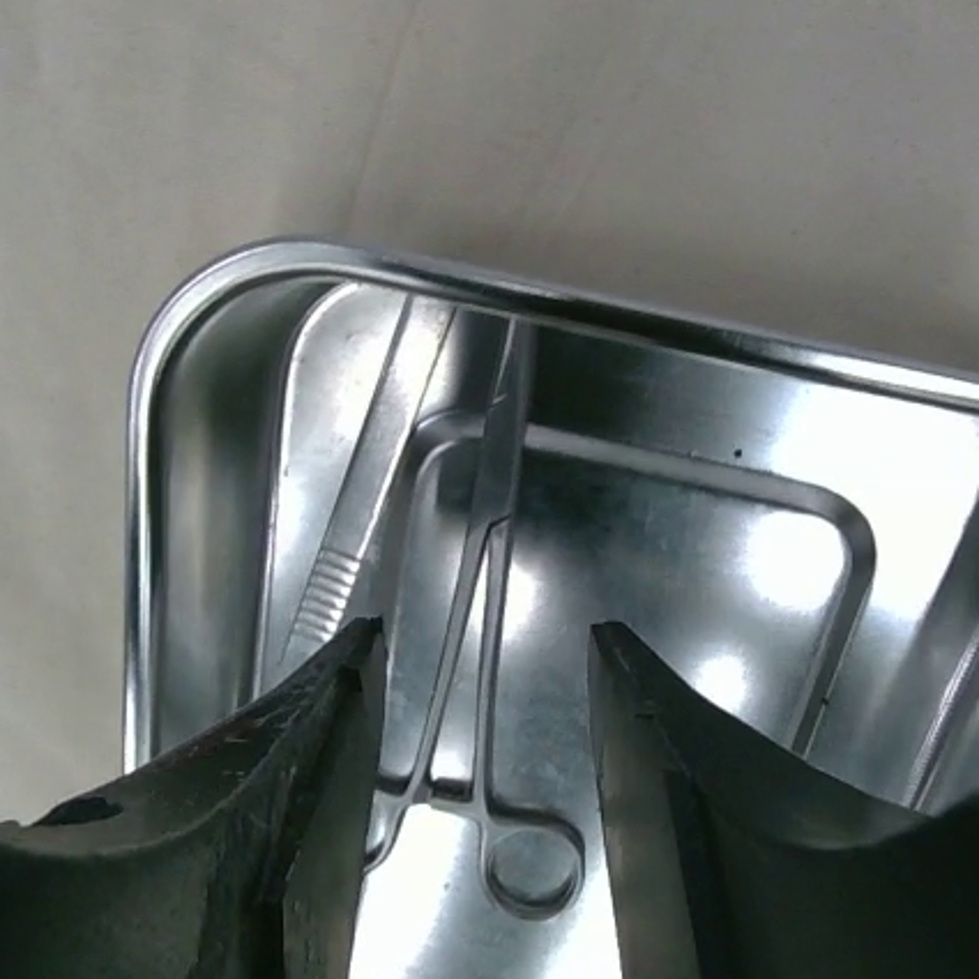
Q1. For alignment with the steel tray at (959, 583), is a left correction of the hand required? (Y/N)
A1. N

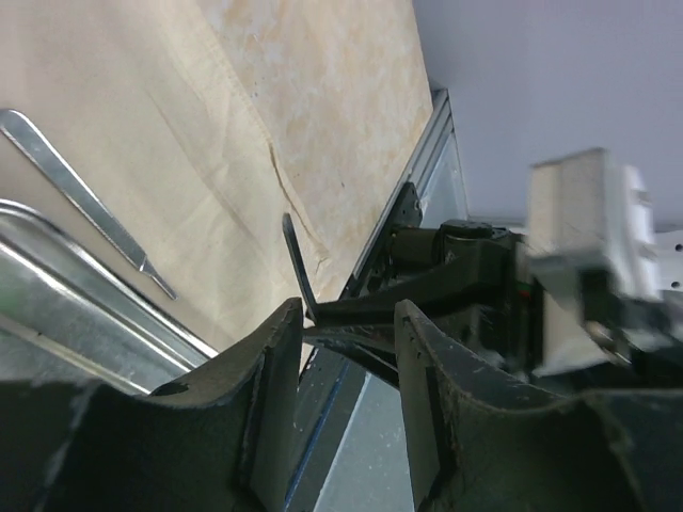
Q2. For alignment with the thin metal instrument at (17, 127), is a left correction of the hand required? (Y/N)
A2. Y

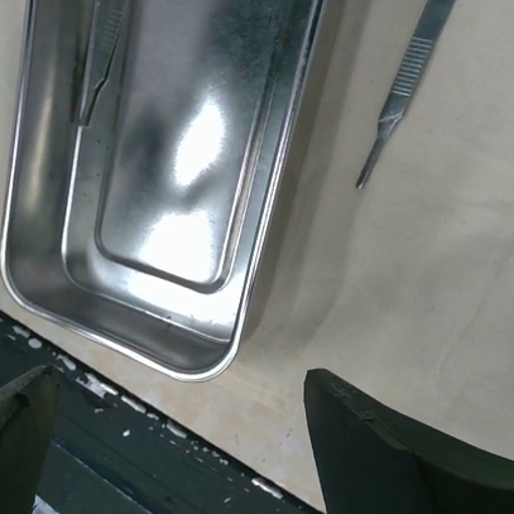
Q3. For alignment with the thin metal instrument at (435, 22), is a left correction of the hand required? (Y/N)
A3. N

